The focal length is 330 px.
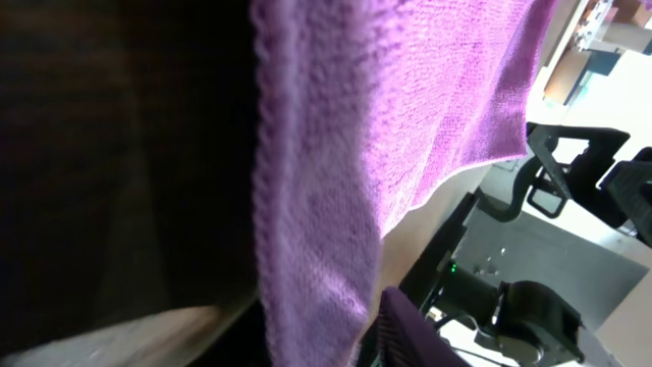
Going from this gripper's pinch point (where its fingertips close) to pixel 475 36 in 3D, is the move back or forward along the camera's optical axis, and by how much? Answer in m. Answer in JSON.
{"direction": "forward", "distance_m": 0.044}

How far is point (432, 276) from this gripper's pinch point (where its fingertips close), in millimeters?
321

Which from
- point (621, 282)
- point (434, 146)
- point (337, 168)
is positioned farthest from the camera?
point (621, 282)

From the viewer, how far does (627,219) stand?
23.2 centimetres

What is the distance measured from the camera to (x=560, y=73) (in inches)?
40.17

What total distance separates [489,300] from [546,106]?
0.956 metres

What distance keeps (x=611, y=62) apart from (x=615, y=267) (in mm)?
2285

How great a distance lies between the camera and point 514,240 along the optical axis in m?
3.028

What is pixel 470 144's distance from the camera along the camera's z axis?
0.699ft

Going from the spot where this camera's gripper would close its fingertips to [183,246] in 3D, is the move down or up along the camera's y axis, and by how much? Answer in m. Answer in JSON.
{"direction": "up", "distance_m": 0.022}

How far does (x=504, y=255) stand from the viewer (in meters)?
3.029

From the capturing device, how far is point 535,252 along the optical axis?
294.7cm

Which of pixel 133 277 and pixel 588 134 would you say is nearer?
pixel 133 277

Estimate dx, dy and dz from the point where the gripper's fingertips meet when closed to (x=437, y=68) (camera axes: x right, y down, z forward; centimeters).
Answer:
(4.1, -7.6, 2.6)

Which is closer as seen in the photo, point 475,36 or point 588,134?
point 475,36

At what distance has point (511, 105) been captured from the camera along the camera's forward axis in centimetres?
22.5

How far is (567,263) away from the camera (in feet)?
9.340

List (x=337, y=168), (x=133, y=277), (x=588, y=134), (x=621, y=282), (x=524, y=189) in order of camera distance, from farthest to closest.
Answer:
1. (x=621, y=282)
2. (x=524, y=189)
3. (x=588, y=134)
4. (x=337, y=168)
5. (x=133, y=277)

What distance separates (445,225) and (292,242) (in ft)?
1.395

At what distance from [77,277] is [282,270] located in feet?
0.107

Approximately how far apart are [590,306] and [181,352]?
11.822 ft

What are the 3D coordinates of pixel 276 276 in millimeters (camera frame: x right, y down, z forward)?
(-10, 18, 64)

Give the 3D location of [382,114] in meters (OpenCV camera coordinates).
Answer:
(0.014, -0.018, 0.088)

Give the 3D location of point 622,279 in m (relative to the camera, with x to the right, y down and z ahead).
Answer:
(2.438, 0.793, 2.710)

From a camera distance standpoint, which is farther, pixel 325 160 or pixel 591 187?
pixel 591 187

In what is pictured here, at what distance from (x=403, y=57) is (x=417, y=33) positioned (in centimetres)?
1.0

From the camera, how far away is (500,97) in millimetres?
219
